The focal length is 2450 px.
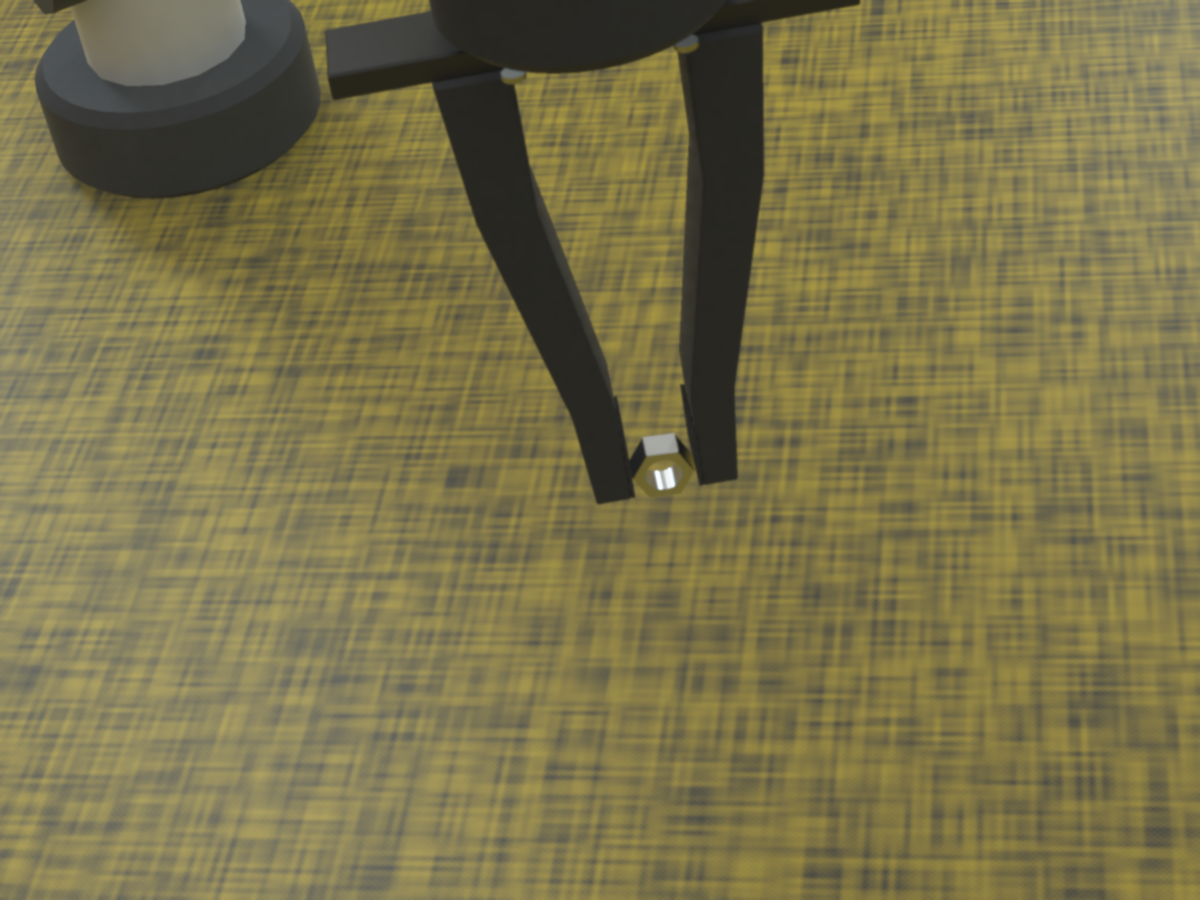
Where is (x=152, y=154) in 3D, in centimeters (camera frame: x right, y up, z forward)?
(-15.0, 9.9, 81.8)

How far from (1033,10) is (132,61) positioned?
31.0 centimetres

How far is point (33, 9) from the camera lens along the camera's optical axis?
94.7cm

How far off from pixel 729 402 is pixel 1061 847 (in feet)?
0.441

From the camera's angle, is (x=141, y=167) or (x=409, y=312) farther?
(x=141, y=167)

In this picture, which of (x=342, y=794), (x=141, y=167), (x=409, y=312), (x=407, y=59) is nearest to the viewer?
(x=407, y=59)

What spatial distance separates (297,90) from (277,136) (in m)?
0.018

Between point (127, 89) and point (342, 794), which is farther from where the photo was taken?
point (127, 89)

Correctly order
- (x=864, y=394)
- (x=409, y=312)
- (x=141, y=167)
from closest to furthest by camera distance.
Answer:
(x=864, y=394), (x=409, y=312), (x=141, y=167)

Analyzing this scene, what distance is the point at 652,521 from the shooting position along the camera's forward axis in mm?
680

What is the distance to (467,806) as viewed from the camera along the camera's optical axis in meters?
0.610

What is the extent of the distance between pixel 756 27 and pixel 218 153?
0.370 metres

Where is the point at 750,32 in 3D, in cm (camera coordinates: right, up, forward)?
(3.0, 8.3, 48.8)

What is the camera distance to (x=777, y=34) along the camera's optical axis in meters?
0.863

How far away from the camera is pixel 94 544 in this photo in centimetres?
70.4

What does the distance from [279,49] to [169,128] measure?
0.049 metres

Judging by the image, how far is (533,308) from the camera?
52.4 cm

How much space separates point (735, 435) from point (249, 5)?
0.373 m

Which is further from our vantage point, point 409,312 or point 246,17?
point 246,17

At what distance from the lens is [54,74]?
83.8 cm

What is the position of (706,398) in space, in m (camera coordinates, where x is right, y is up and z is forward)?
(0.024, 0.011, 0.545)

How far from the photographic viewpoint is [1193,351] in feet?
2.312

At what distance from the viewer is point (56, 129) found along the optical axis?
0.834m
